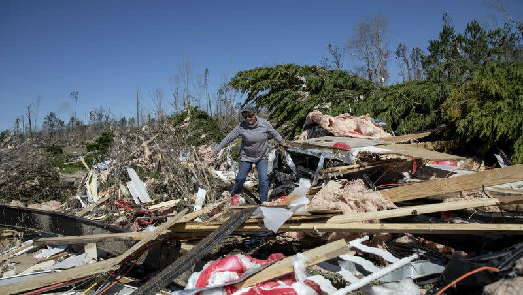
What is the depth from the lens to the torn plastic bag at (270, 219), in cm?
306.4
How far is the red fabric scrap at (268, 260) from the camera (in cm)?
299.4
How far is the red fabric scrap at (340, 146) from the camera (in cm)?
533.6
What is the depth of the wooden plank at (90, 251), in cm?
363.5
